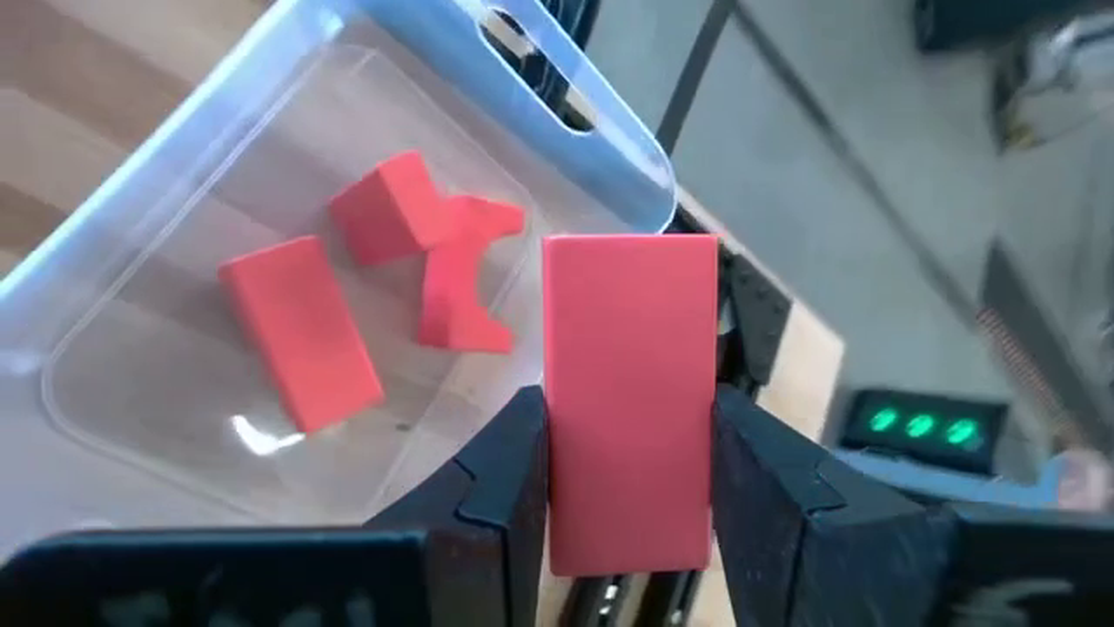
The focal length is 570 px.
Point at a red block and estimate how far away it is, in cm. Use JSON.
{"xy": [281, 281], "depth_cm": 18.4}
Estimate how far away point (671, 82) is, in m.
1.569
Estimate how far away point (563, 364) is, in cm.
9.5
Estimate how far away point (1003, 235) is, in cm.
296.5
